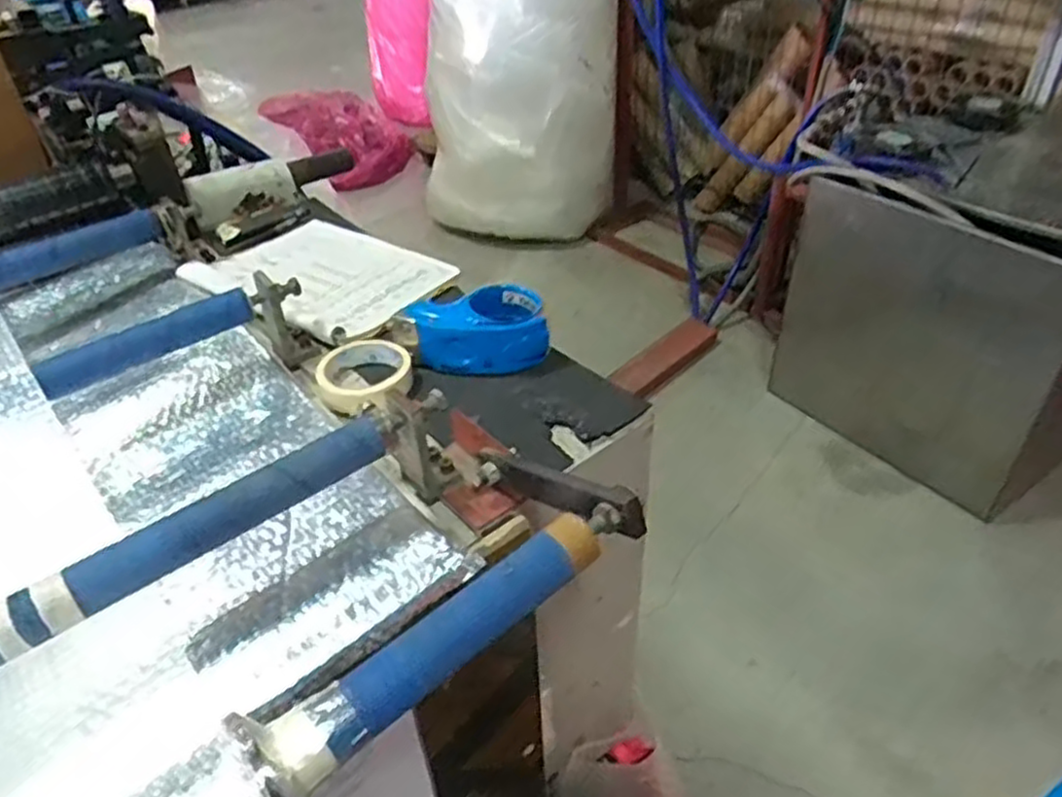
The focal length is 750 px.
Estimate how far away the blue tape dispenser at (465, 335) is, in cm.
79.3
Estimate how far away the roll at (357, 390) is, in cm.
76.0
